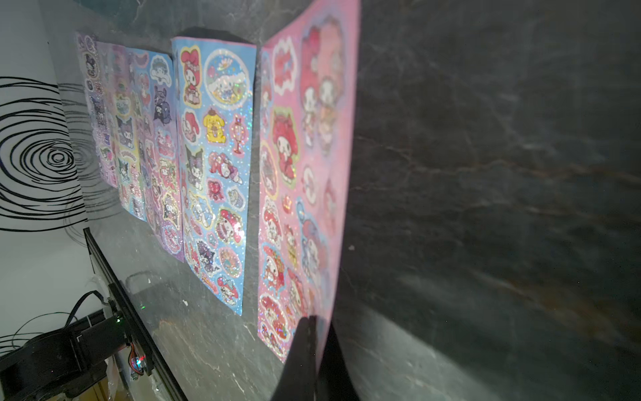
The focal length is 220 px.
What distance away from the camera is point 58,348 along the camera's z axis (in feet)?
1.214

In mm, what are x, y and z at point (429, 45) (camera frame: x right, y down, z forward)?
(35, -43, 67)

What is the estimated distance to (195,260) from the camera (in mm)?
195

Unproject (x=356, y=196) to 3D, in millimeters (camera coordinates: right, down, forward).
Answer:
(17, -1, 92)

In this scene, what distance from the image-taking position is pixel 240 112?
121 mm

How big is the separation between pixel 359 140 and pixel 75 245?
0.839 meters

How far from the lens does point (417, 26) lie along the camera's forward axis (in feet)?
0.223

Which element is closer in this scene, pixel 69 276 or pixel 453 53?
pixel 453 53

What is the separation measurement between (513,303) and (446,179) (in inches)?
1.58

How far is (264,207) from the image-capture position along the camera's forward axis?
0.127 m

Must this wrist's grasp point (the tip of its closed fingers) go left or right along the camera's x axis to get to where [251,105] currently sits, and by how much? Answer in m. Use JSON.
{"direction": "left", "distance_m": 0.033}

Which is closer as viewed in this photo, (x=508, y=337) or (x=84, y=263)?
(x=508, y=337)

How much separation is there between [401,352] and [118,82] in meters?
0.310

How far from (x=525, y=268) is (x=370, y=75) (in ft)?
0.243

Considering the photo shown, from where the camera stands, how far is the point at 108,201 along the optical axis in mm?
365

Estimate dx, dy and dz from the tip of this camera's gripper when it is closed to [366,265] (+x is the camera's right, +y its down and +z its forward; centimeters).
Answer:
(2.2, -2.4, 0.1)

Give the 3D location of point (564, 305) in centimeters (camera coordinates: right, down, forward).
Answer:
(6.8, 2.7, 6.1)

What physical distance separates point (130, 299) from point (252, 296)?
42.4cm

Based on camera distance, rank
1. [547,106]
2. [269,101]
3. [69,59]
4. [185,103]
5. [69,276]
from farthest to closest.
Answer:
[69,276] > [69,59] > [185,103] > [269,101] > [547,106]

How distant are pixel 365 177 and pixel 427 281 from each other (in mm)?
43

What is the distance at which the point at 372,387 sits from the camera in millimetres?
108

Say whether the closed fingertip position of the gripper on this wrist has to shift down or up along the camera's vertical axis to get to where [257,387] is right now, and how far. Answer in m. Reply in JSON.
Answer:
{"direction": "down", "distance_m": 0.092}

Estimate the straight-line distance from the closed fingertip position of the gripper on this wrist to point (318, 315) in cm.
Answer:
0.4

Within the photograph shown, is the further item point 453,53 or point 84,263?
point 84,263

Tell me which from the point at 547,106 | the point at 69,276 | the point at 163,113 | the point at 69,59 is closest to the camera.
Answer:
the point at 547,106

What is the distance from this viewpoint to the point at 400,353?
3.73 inches

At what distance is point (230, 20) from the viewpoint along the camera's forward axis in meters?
0.115
